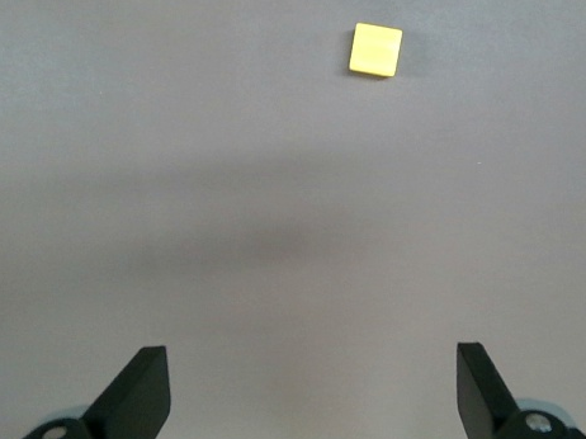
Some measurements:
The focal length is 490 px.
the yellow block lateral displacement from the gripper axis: 4.5 cm to the right
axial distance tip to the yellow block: 37.8 cm
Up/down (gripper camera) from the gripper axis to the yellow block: up
